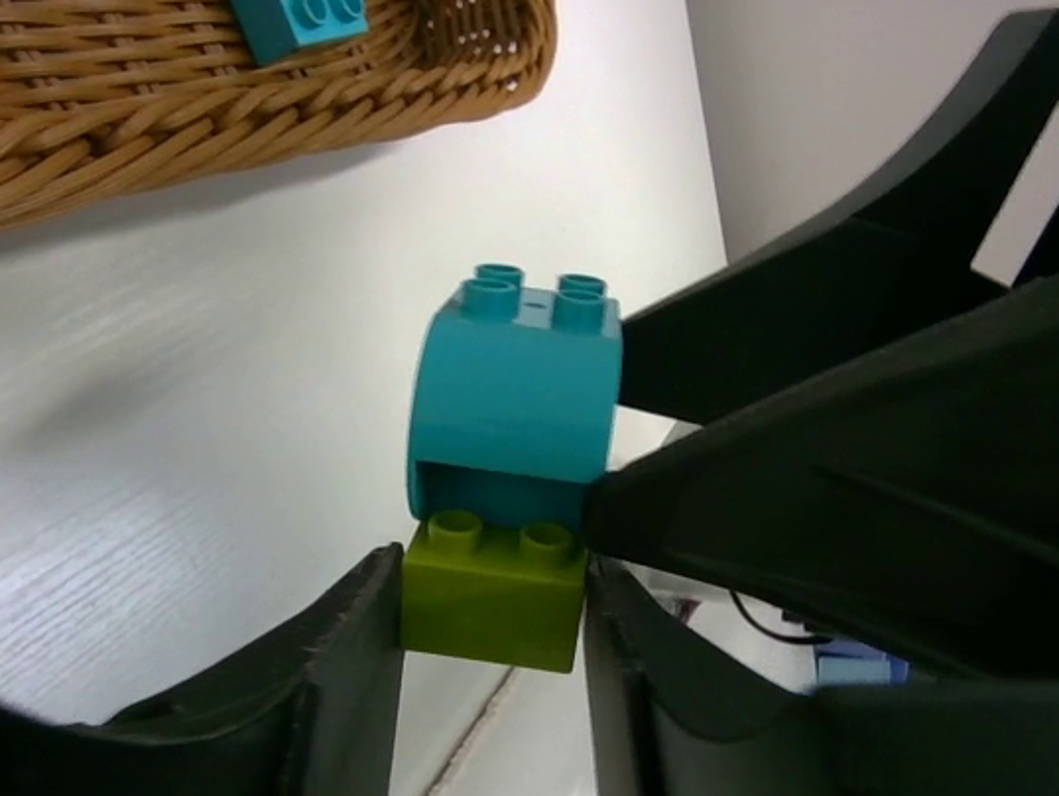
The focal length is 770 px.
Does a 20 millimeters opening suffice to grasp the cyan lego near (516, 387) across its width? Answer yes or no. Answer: no
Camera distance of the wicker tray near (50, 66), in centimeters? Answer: about 18.0 centimeters
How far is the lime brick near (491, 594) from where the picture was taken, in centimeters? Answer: about 12.9 centimeters
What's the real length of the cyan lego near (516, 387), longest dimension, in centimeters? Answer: about 4.3 centimeters
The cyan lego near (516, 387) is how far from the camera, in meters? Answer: about 0.118 meters
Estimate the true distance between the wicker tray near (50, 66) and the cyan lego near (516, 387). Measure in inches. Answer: about 6.0 inches
